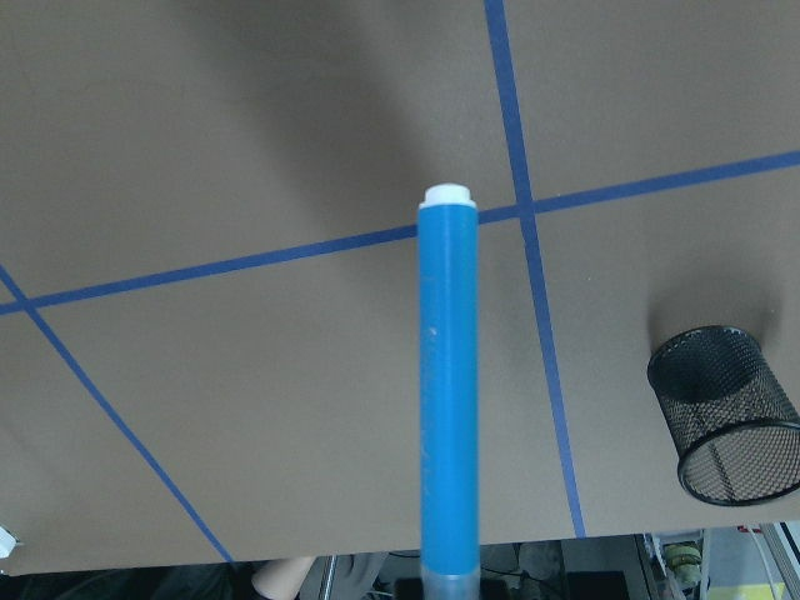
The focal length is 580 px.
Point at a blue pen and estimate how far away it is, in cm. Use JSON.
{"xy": [448, 213], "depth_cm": 14.0}
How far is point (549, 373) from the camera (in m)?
0.472
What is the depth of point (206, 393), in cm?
52.1
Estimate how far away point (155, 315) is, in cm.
46.8
